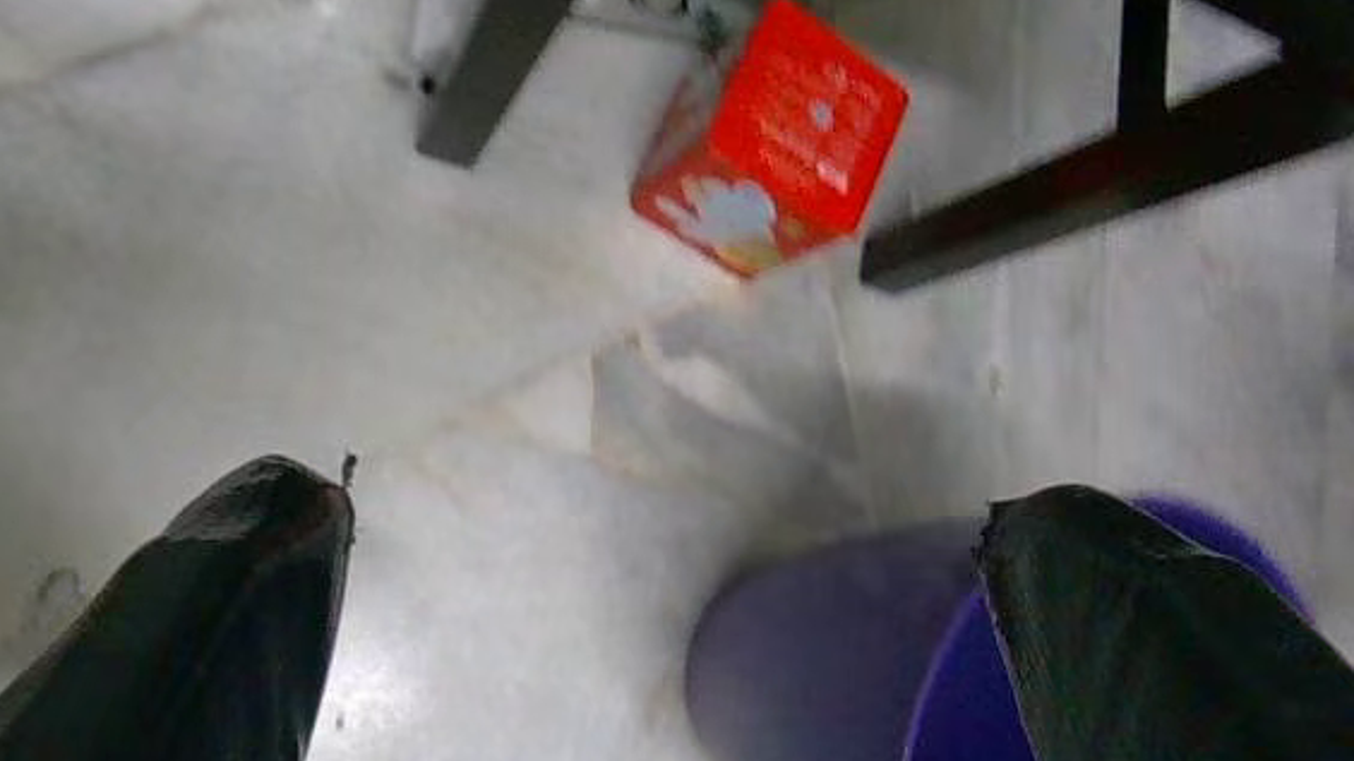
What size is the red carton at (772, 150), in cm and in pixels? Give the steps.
Physical size ≈ 15.5 cm
Edges: (703, 255), (846, 41)
Apparent size = √((846 - 703)² + (255 - 41)²) = 257 px
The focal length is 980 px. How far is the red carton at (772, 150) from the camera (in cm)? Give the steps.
Distance from the camera = focal length × physical size / apparent size = 980 × 15.5 / 257 = 59.1 cm
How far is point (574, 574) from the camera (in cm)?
65.4
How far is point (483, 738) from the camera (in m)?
0.63
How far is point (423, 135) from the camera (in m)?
0.58
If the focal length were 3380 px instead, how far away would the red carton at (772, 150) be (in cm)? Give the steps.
Distance from the camera = focal length × physical size / apparent size = 3380 × 15.5 / 257 = 203.9 cm
